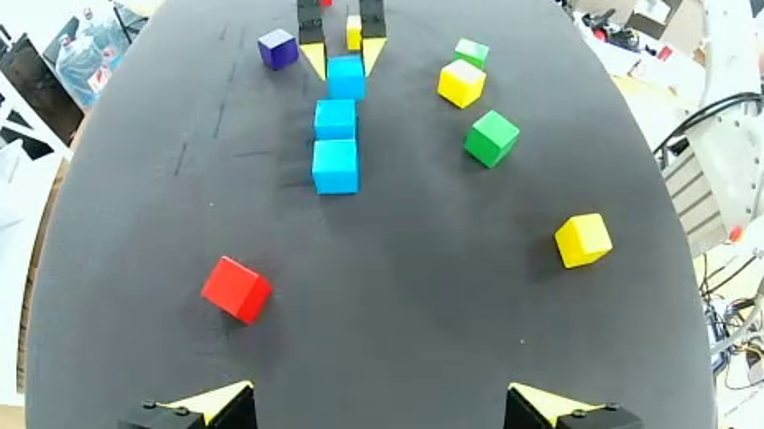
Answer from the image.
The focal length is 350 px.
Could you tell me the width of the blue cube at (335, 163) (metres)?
Roughly 0.03 m
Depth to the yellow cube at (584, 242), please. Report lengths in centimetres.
Roughly 22 cm
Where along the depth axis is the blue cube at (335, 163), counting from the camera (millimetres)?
Roughly 233 mm
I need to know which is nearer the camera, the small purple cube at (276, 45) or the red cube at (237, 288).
The red cube
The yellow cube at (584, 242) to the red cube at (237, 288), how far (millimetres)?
Roughly 236 mm
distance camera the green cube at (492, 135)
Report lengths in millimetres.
Roughly 246 mm
